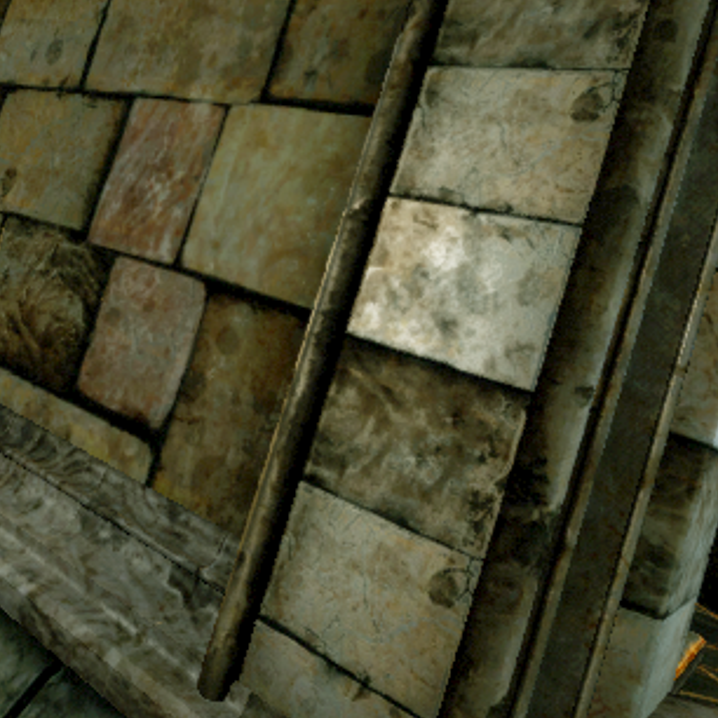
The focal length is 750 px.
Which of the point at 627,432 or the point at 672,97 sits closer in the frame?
the point at 672,97

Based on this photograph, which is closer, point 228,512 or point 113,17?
point 228,512

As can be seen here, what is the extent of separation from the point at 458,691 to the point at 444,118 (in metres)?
1.08

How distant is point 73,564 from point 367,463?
0.88 m

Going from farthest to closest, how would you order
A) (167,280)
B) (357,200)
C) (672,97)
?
(167,280), (357,200), (672,97)

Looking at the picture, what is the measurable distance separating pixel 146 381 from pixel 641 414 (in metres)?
1.29

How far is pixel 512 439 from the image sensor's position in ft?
4.54

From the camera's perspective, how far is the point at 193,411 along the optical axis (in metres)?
1.98

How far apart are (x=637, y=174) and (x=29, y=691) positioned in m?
1.64

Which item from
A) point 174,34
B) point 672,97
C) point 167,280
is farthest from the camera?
point 174,34

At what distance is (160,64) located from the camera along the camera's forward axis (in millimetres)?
2262

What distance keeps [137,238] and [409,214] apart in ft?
3.30

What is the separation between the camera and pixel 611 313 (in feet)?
4.35

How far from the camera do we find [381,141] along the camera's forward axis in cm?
158

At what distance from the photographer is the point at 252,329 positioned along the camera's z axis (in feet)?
6.31

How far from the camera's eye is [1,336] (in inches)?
96.9

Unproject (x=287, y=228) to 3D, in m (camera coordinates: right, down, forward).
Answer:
(-0.19, -0.34, 1.91)

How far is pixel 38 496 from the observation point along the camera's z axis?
7.01 ft

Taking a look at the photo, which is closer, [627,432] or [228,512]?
[627,432]

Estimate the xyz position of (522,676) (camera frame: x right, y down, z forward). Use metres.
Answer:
(0.28, 0.55, 1.39)

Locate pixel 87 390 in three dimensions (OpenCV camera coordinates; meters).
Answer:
(-0.81, 0.09, 2.20)

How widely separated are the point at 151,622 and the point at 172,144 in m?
1.33

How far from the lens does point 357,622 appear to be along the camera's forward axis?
4.88 feet
